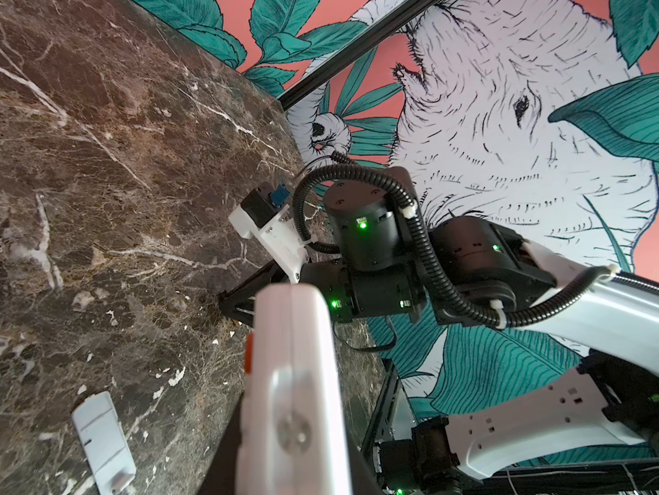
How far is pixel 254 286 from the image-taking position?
0.310 meters

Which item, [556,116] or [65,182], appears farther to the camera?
[556,116]

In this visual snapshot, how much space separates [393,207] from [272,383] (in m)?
0.182

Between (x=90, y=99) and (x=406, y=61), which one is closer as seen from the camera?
(x=90, y=99)

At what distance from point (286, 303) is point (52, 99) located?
314 millimetres

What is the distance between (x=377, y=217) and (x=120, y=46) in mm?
371

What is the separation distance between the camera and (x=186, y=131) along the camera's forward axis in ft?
1.273

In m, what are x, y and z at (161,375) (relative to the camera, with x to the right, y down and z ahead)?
(-0.146, 0.104, 0.247)

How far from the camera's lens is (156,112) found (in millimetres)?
347

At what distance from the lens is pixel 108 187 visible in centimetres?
25.4

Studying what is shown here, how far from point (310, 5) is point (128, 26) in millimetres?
392

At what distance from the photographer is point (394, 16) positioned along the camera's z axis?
2.434 ft

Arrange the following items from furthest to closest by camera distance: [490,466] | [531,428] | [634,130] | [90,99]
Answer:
1. [634,130]
2. [490,466]
3. [531,428]
4. [90,99]

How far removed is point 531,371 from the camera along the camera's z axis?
74.8 centimetres

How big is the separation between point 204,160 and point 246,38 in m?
0.350

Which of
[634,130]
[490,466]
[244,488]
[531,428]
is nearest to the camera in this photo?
[244,488]

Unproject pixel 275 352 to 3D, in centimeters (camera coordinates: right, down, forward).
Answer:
(-1.3, 2.2, 6.8)

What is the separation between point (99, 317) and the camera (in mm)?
214

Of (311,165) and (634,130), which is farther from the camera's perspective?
(311,165)

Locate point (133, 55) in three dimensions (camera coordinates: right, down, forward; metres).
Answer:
(-0.250, -0.229, 0.342)

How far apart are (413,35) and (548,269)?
27.38 inches

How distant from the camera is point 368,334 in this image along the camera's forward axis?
2.476ft

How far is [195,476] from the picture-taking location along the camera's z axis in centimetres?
24.7
